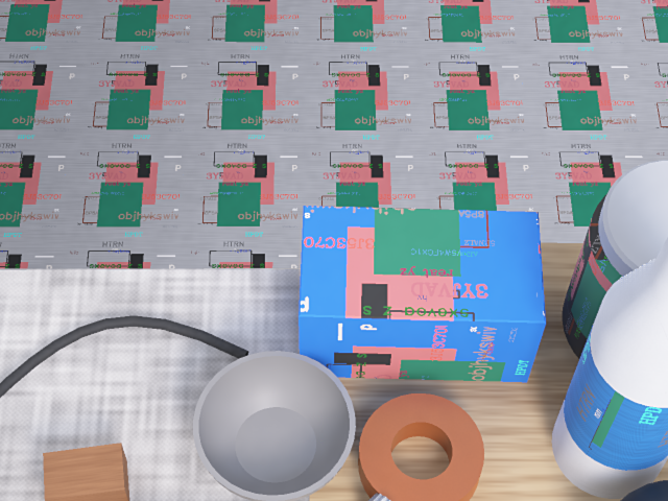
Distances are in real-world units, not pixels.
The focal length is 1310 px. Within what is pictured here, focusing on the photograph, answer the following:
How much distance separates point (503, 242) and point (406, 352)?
0.253 ft

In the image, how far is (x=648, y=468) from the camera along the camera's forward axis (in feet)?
2.147

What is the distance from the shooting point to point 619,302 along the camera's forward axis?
571 millimetres

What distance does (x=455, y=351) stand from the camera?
690 millimetres

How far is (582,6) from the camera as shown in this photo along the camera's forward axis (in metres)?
2.064

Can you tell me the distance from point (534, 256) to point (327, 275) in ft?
0.356

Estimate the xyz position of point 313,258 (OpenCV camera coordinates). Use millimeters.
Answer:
(-11, 4, 678)

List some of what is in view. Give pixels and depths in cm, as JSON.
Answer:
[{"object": "box", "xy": [421, 292], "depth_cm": 66.8}, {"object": "bowl", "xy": [273, 426], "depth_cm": 70.1}, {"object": "bottle", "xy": [655, 348], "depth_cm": 55.8}]

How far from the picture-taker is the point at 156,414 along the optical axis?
710 mm

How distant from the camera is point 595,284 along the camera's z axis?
26.12 inches

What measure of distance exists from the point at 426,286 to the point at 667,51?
1.464 m

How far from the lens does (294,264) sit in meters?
1.812

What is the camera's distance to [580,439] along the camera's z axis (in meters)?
0.651

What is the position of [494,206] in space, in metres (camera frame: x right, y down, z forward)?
(0.229, -0.063, 1.867)

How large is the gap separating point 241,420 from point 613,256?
215 millimetres
